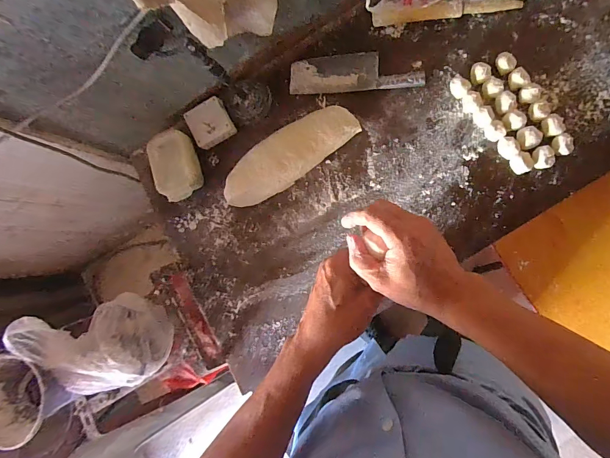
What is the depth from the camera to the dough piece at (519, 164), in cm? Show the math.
Opposite edges: (508, 163), (533, 163)
Real size across the line of sight ~ 4.8 cm
Size in pixels = 533 - 508 = 25 px
Focal length ~ 350 px
Distance = focal length * real size / size in pixels = 350 * 4.8 / 25 = 67.2 cm
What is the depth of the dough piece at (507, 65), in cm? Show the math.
Opposite edges: (497, 71), (514, 56)
Real size across the line of sight ~ 4.6 cm
Size in pixels = sqrt((514 - 497)**2 + (71 - 56)**2) = 23 px
Distance = focal length * real size / size in pixels = 350 * 4.6 / 23 = 70.0 cm
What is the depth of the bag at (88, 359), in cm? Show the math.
Opposite edges: (5, 349), (167, 312)
Real size across the line of sight ~ 27.1 cm
Size in pixels = sqrt((167 - 5)**2 + (349 - 312)**2) = 166 px
Distance = focal length * real size / size in pixels = 350 * 27.1 / 166 = 57.1 cm
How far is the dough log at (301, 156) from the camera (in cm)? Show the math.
Opposite edges: (227, 203), (347, 109)
Real size across the line of sight ~ 31.8 cm
Size in pixels = sqrt((347 - 227)**2 + (203 - 109)**2) = 152 px
Distance = focal length * real size / size in pixels = 350 * 31.8 / 152 = 73.2 cm
